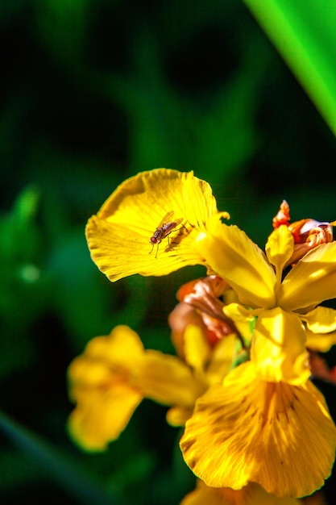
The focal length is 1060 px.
Could you tell me how far apart the yellow petal at (143, 222) and the iris blossom at (138, 380) really are?
A: 139 millimeters
B: 242 millimeters
C: 46 millimeters
D: 80 millimeters
=> D: 80 millimeters
Which of the iris blossom at (138, 380) and the fly is at the front, depth-wise?
A: the fly
B: the iris blossom
=> A: the fly
Using depth, how far is the spot at (4, 77) from the fly at (164, 229)?
A: 98 millimeters
B: 426 millimeters
C: 47 millimeters
D: 205 millimeters
=> D: 205 millimeters
how far away is the spot at (106, 26) from the camera in this shot
A: 414 millimeters
B: 582 millimeters
C: 295 millimeters
D: 210 millimeters
=> A: 414 millimeters
Is the spot at (146, 130) farther from the camera than the yellow petal at (143, 222), or is it the other way around?
A: the spot at (146, 130)
B: the yellow petal at (143, 222)
=> A: the spot at (146, 130)
Find the distance between the spot at (4, 77) and the camera.
A: 663 millimeters
B: 413 millimeters
=> B: 413 millimeters
